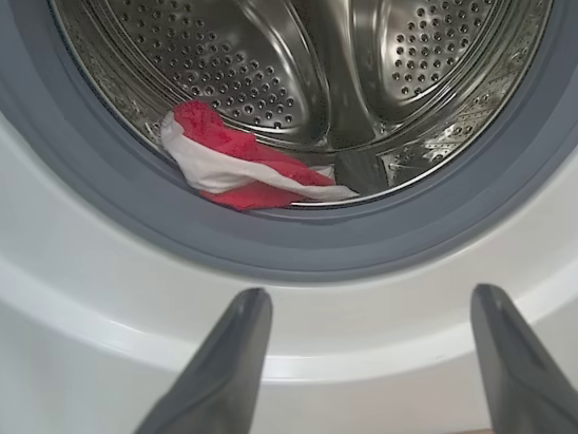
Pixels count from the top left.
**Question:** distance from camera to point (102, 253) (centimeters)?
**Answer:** 34.2 cm

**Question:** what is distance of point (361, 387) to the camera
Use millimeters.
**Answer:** 385 mm

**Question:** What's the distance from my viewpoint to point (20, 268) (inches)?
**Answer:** 13.6 in

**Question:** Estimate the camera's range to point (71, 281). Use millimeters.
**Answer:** 360 mm

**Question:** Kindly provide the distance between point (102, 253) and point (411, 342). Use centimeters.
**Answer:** 21.7 cm

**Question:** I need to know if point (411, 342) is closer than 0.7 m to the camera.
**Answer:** yes

